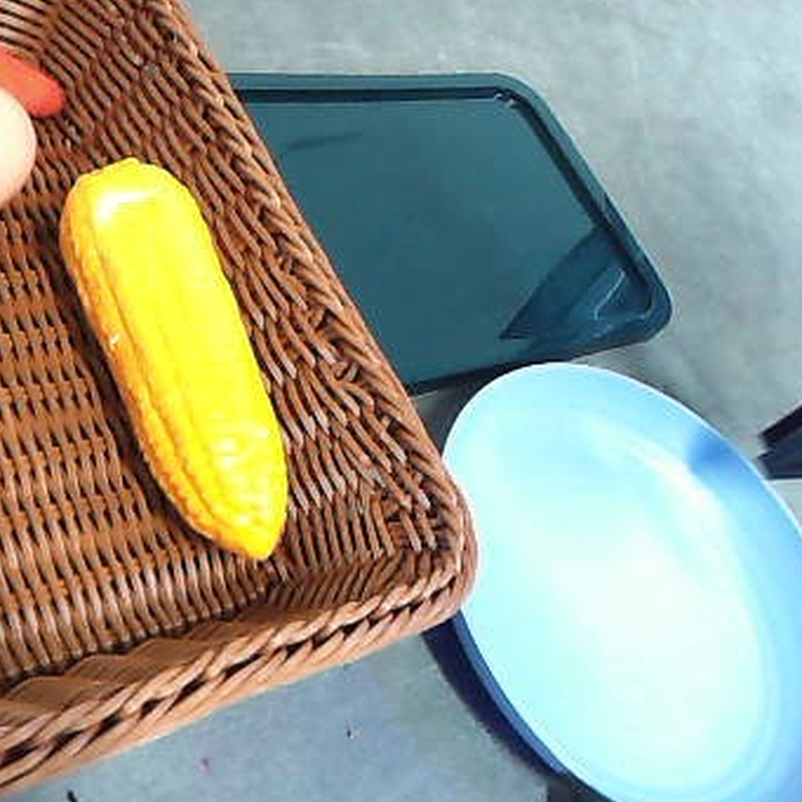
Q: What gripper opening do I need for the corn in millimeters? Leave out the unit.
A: 42
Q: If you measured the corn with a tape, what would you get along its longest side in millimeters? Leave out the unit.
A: 133
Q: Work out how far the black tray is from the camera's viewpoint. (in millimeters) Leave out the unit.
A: 500
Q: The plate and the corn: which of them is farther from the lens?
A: plate
